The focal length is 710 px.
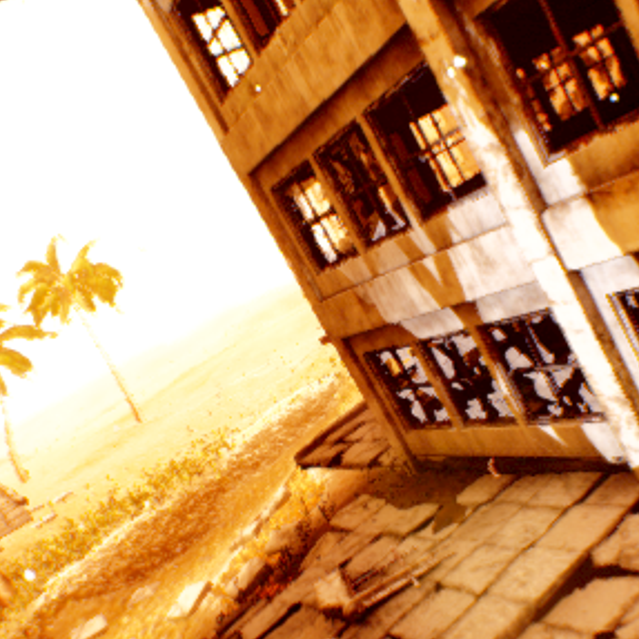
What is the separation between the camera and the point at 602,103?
15.7 meters

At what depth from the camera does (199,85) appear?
1146 cm

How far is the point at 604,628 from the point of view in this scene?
614 cm

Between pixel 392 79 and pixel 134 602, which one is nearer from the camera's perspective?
pixel 392 79

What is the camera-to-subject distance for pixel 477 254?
8395 millimetres

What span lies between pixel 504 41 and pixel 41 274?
35.7 m

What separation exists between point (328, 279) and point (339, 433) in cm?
634

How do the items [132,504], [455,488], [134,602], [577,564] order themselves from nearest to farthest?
[577,564]
[455,488]
[134,602]
[132,504]

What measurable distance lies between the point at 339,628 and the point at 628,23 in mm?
7074

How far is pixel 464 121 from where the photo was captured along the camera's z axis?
24.7 ft

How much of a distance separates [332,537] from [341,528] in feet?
0.70

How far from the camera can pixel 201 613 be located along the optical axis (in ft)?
43.8

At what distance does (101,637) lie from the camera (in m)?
15.6

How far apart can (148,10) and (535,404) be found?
28.1 feet

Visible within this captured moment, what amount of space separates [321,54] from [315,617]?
7.14 metres

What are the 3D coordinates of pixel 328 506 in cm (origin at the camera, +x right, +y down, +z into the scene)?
(18, 371, 1366)

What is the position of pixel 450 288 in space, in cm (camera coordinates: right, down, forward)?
(166, -35, 904)

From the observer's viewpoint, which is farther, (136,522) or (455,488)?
(136,522)

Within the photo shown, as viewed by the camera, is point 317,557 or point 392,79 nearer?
point 392,79

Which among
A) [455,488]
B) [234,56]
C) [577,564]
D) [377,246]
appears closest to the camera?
[577,564]

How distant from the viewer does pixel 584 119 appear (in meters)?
15.4

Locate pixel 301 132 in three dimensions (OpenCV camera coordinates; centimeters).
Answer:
(-24, -252, 1011)

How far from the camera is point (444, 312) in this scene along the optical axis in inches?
377
